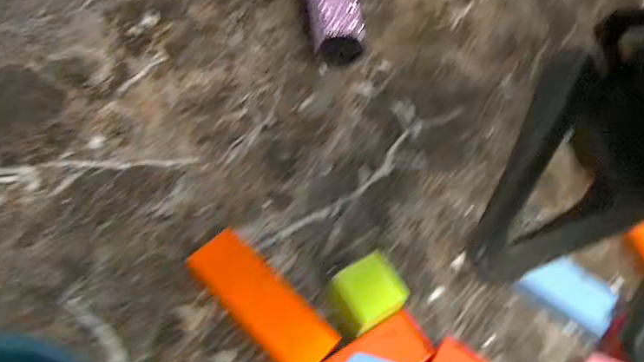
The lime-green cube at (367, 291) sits 31.1 cm from the camera.
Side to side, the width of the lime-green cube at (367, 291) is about 3.7 cm.
